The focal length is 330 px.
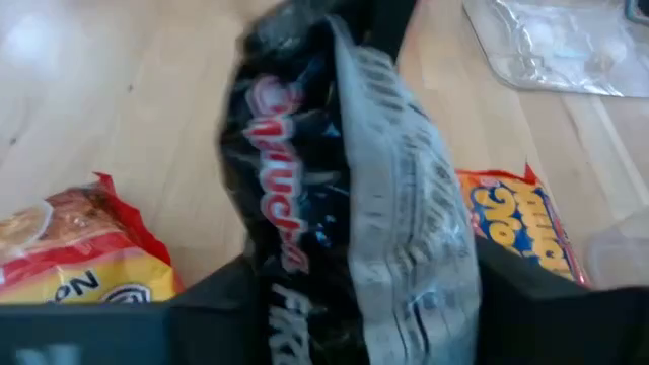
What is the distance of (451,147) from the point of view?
10.38 inches

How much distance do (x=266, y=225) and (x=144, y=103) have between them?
21.1cm

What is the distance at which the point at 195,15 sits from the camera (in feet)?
0.948

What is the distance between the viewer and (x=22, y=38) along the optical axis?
244 millimetres

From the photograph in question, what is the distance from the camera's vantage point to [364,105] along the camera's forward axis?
0.061 m

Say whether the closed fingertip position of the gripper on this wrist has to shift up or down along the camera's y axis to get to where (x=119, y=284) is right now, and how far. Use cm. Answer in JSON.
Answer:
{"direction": "down", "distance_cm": 2.2}

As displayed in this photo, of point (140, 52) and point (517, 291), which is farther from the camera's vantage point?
point (140, 52)

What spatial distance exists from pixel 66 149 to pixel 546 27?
48.2 centimetres

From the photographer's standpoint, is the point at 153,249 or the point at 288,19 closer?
the point at 288,19

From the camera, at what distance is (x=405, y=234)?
61mm

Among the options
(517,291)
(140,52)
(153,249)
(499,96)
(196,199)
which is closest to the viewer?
(517,291)

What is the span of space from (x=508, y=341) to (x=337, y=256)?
1.46 inches

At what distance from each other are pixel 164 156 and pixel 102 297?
10.9 centimetres

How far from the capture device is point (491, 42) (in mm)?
348

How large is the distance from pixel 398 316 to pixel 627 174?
13.16 inches

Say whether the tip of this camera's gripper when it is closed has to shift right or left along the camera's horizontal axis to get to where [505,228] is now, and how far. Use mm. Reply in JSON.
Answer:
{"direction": "right", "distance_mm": 92}

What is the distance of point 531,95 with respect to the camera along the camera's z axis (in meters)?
0.315

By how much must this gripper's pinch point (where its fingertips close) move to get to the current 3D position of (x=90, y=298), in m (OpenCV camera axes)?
(-0.100, 0.026, 0.016)

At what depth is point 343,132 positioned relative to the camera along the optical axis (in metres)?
0.060

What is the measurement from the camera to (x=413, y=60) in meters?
0.310

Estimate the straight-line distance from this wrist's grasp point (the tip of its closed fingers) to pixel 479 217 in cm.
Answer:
11.0

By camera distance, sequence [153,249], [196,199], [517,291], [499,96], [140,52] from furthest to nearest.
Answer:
[499,96] → [140,52] → [196,199] → [153,249] → [517,291]

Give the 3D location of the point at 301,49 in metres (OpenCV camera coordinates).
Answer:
(-0.004, -0.026, 0.063)

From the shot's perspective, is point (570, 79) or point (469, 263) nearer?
point (469, 263)

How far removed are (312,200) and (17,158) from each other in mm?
226

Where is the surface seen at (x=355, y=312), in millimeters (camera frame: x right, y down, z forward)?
(6, 25, 63)

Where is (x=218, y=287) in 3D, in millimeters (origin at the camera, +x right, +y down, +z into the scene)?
(-21, 20, 64)
